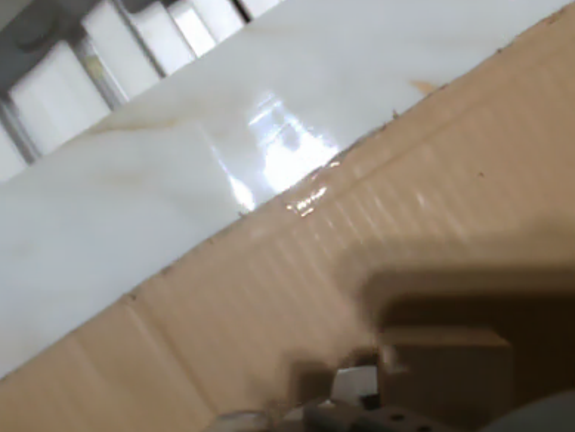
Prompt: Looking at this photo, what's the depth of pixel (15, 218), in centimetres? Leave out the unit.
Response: 31.8

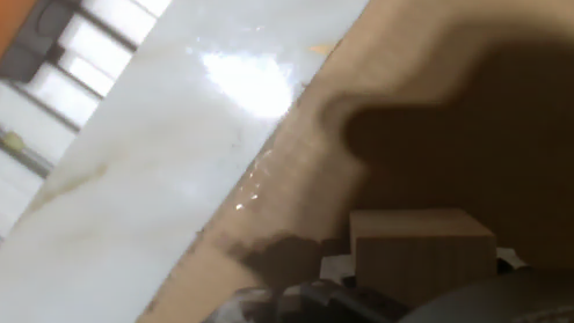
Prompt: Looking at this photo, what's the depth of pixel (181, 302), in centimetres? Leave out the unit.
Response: 25.2

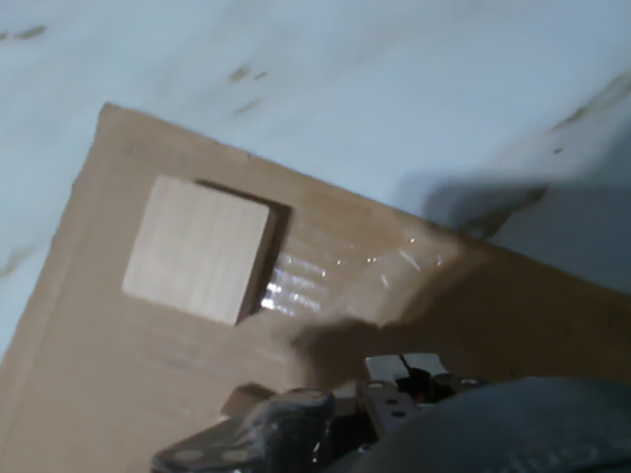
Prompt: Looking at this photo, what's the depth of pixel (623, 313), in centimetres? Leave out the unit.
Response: 28.5

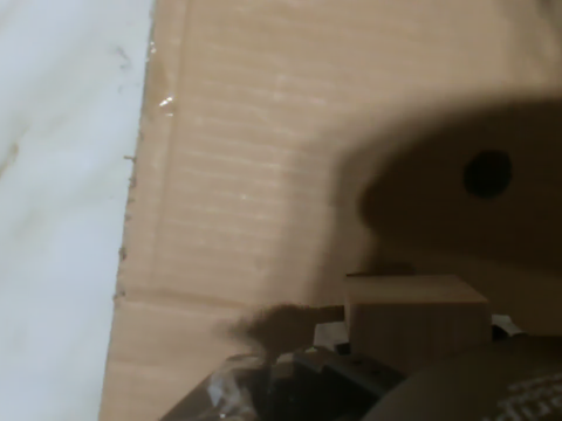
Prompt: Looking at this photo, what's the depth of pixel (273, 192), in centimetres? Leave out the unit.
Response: 24.0

